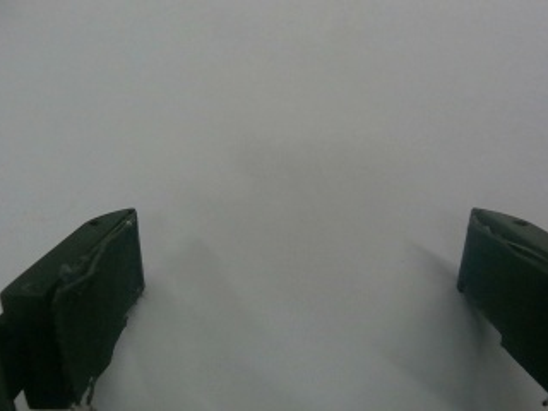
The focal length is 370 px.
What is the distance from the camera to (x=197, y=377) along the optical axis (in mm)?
88

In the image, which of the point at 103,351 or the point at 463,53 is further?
the point at 463,53

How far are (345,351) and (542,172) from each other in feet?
0.301

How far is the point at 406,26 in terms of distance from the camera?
179 millimetres

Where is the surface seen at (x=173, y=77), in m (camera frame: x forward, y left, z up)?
(0.153, 0.042, 0.053)

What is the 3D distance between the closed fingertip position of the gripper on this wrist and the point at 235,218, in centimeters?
1.9

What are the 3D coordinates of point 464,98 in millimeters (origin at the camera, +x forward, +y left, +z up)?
(147, -75, 42)

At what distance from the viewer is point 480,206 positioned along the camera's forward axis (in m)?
0.116

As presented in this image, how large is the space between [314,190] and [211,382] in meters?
0.063

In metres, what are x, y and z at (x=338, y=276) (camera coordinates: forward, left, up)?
(0.103, -0.018, -0.020)

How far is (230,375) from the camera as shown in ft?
0.289

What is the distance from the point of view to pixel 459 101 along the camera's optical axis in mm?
145

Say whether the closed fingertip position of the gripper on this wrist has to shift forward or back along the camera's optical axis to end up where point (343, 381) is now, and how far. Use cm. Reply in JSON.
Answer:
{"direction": "back", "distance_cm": 2.5}

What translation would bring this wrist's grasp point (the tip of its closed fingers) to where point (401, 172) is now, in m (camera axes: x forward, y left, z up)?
(0.011, -0.035, 0.020)

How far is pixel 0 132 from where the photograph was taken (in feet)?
0.436

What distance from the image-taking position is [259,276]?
0.103 meters

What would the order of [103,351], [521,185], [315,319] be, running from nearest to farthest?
[103,351] < [315,319] < [521,185]

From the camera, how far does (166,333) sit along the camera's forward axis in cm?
9.3

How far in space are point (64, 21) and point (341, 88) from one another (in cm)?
13.9

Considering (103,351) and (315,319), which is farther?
(315,319)

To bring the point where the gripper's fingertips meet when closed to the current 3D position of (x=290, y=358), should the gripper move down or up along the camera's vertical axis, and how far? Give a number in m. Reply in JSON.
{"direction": "down", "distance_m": 0.029}

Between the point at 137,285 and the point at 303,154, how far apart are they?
67mm

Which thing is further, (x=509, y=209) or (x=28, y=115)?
(x=28, y=115)

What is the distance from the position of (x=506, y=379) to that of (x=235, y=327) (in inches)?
2.59

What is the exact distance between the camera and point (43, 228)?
0.361 feet

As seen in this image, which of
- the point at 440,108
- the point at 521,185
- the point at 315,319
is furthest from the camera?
the point at 440,108

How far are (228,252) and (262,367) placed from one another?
33 mm
